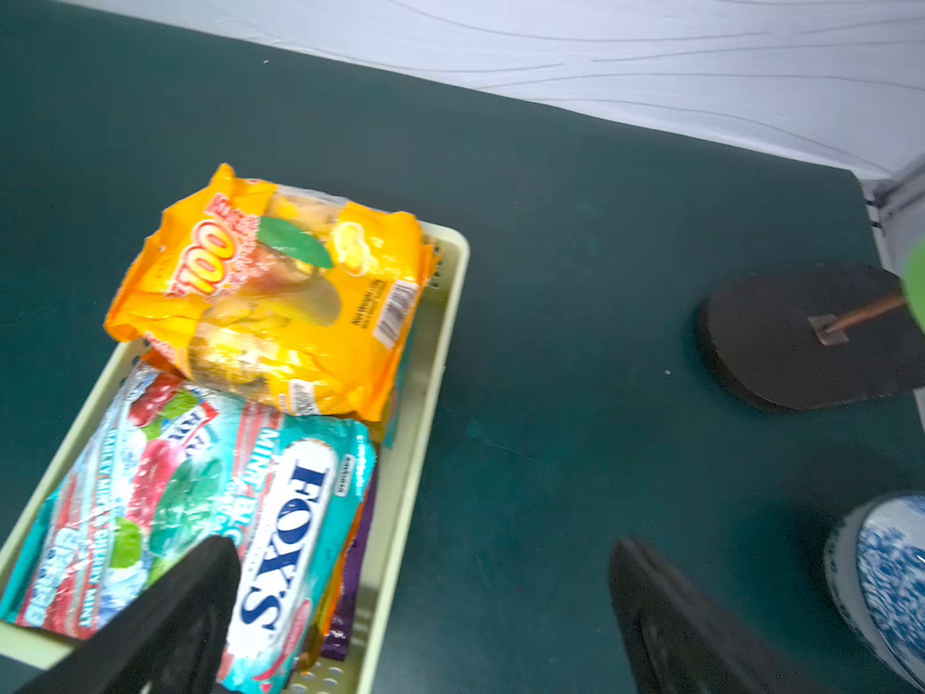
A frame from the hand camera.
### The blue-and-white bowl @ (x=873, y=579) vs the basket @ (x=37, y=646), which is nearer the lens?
The basket is nearer.

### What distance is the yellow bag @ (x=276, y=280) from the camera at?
Close to 24.6 centimeters.

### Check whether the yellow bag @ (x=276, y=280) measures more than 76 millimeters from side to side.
yes

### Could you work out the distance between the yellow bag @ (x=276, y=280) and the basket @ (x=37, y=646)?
About 21.5 centimeters apart.

